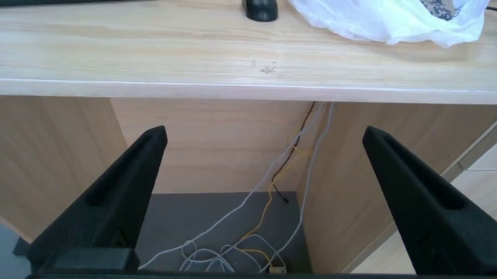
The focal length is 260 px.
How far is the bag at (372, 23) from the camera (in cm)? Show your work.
True size ≈ 23.4 cm
Opposite edges: (310, 23), (482, 23)
Size in pixels = 482 − 310 = 172 px
Depth = focal length × true size / size in pixels = 260 × 23.4 / 172 = 35.4 cm
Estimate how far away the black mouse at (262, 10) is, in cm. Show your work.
True size ≈ 4.9 cm
Opposite edges: (245, 10), (277, 10)
Size in pixels = 277 − 245 = 32 px
Depth = focal length × true size / size in pixels = 260 × 4.9 / 32 = 39.8 cm
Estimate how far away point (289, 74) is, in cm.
29.5
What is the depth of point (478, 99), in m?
0.31
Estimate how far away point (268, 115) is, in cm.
90.9
